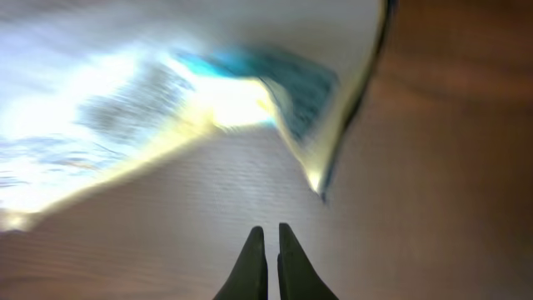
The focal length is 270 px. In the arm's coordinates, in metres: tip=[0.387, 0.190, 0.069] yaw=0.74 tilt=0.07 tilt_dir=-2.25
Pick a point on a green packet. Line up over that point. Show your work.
Green packet: pixel (106, 109)
Spot straight below the gripper: (274, 150)
Error right in the image ≈ -0.102 m
Error up in the image ≈ 0.023 m
Image right, in the arm's axes = (cos(yaw), sin(yaw)) = (cos(0.74), sin(0.74)) = (0.738, 0.674)
Image up, in the arm's axes = (-sin(yaw), cos(yaw)) = (-0.674, 0.738)
Move = error right × image right + error up × image up = -0.102 × (0.738, 0.674) + 0.023 × (-0.674, 0.738) = (-0.091, -0.052) m
Target = tip + move = (0.387, 0.190) + (-0.091, -0.052) = (0.296, 0.138) m
Distance to move = √((-0.091)² + (-0.052)²) = 0.105 m
Already lined up (within 0.02 m)? 0.105 ≥ 0.02, so no
